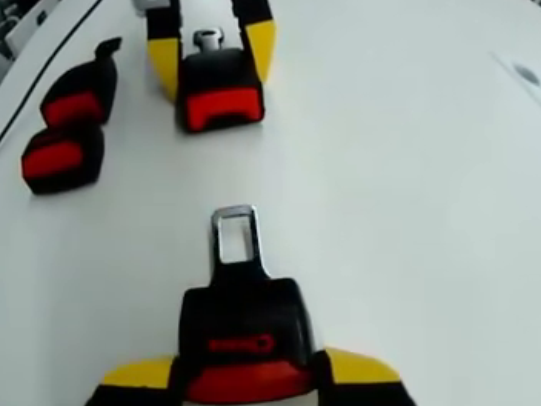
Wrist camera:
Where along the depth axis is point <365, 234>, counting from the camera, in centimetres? I'd say 15.7 cm.
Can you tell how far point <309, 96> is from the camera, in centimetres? It's 21.9 cm away.
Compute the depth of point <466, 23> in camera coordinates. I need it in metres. 0.337 m or so.
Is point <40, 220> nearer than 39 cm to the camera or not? yes
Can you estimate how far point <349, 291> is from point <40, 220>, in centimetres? Roughly 17.9 cm in a straight line.
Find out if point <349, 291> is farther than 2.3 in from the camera yes
